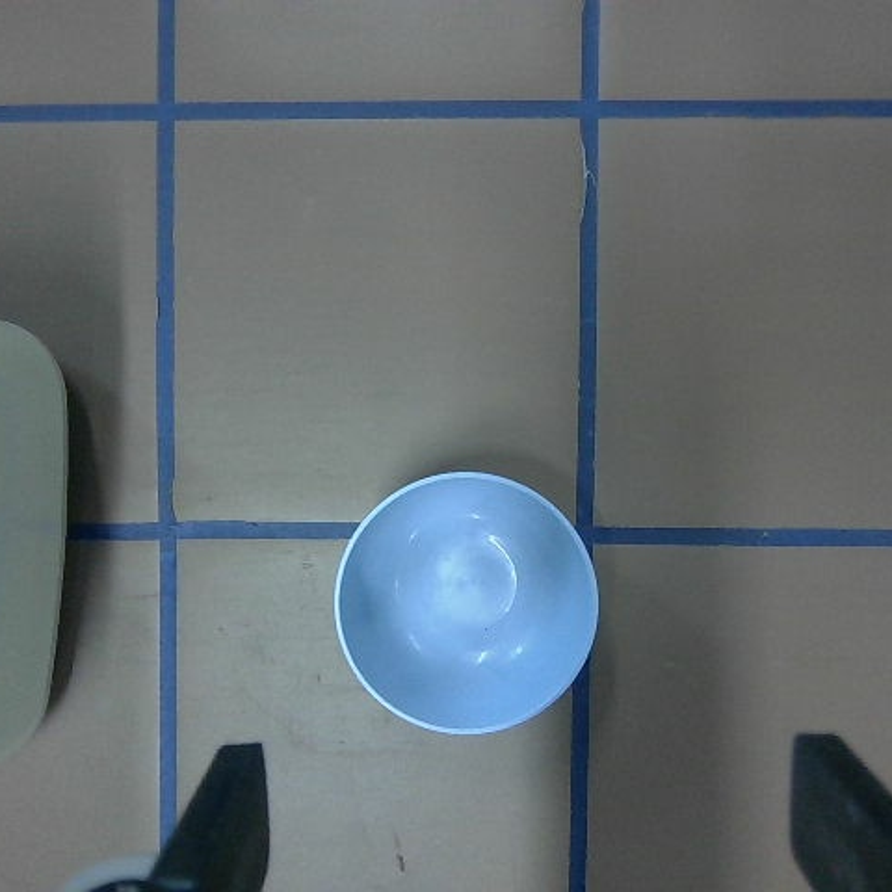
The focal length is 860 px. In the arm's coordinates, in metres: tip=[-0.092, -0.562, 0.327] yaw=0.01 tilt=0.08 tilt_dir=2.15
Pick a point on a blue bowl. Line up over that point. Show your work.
Blue bowl: pixel (465, 580)
Spot straight below the gripper: (504, 528)
Error right in the picture ≈ -0.023 m
Error up in the picture ≈ -0.030 m
Picture right, in the arm's axes = (cos(yaw), sin(yaw)) = (cos(0.01), sin(0.01)) = (1.000, 0.010)
Picture up, in the arm's axes = (-sin(yaw), cos(yaw)) = (-0.010, 1.000)
Move = error right × picture right + error up × picture up = -0.023 × (1.000, 0.010) + (-0.030) × (-0.010, 1.000) = (-0.023, -0.030) m
New position = tip + move = (-0.092, -0.562) + (-0.023, -0.030) = (-0.115, -0.592) m
Length of the move = √((-0.023)² + (-0.030)²) = 0.038 m
Lined up already (within 0.02 m)? 0.038 ≥ 0.02, so no
